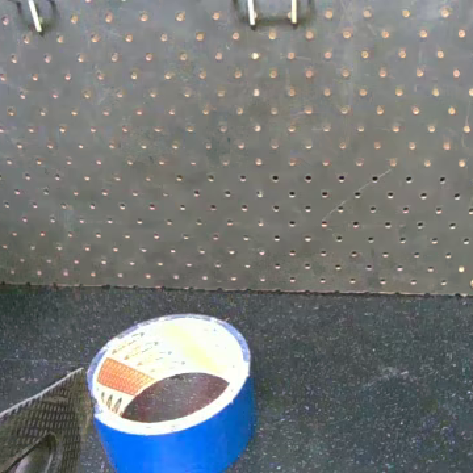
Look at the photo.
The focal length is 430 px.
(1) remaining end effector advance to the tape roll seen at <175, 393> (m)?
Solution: 0.130 m
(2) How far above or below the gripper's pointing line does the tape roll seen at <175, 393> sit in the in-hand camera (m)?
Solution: down by 0.153 m
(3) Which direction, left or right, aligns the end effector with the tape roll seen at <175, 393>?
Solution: left
